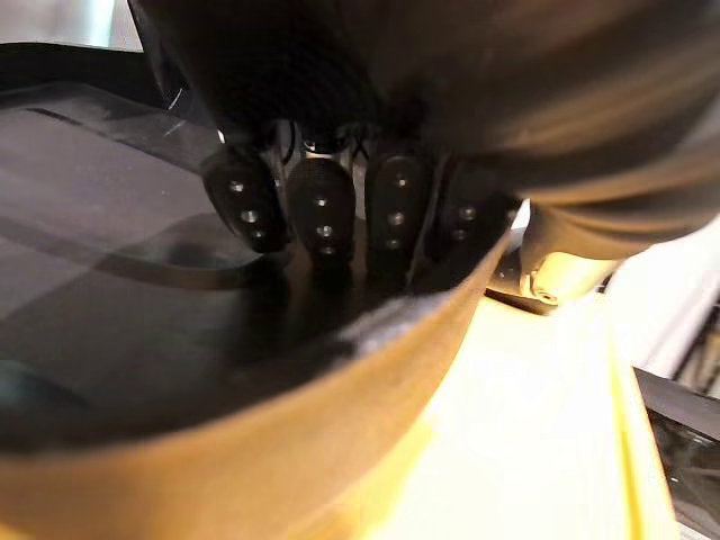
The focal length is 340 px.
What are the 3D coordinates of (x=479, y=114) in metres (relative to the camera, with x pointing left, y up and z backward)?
(-0.022, 0.033, -0.067)

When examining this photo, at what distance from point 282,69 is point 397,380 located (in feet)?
0.23

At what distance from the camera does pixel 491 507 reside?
0.356 ft

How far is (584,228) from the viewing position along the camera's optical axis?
0.09 m

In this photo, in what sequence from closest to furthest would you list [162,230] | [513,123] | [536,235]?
[513,123], [536,235], [162,230]

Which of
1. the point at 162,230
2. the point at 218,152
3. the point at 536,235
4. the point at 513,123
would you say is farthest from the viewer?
the point at 162,230

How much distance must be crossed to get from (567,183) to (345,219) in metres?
0.06

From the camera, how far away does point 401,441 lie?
11.0cm

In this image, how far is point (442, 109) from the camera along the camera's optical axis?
0.223 ft

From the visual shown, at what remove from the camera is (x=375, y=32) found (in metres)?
0.05

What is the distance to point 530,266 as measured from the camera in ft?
0.43

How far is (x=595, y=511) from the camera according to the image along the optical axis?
125mm

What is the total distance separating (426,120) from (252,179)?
47 mm

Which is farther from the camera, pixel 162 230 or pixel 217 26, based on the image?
pixel 162 230

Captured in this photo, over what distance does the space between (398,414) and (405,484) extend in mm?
30

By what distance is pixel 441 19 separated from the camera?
0.166 ft

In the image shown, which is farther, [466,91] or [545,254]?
[545,254]

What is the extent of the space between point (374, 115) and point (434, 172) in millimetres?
20

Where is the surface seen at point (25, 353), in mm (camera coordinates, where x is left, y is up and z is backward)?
(96, -21, -94)

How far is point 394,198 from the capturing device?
8.6cm

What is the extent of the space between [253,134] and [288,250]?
57 mm

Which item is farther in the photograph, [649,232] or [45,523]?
[649,232]

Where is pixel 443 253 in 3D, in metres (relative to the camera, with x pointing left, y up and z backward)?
(-0.021, 0.007, -0.095)
